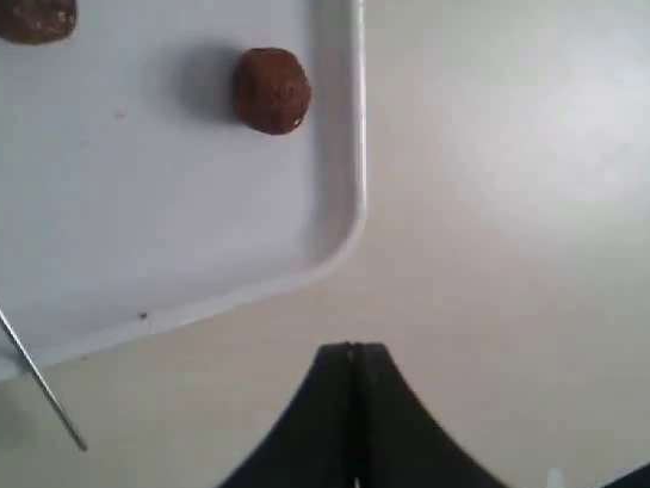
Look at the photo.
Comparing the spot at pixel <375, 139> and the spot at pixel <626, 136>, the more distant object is the spot at pixel <626, 136>.
